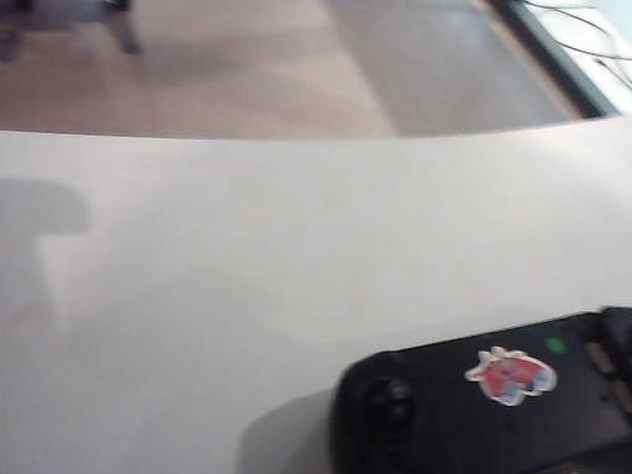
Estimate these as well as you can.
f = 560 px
(1) Width across the reddish sticker, please. (in cm) A rough figure will do.
Solution: approximately 4 cm
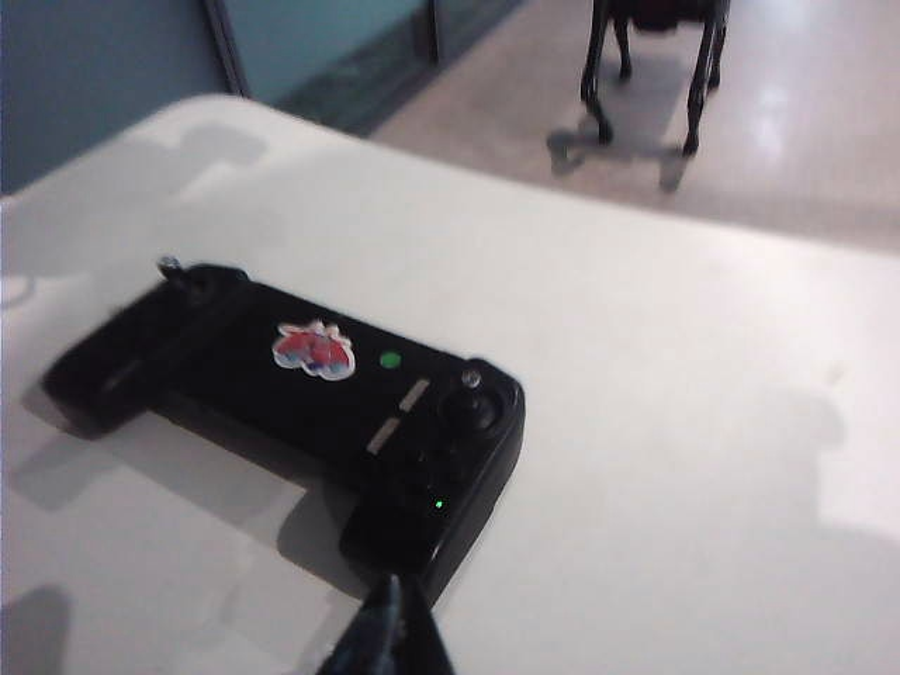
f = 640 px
(2) Width across the red cartoon sticker, please. (in cm) A rough figure will do.
Solution: approximately 4 cm
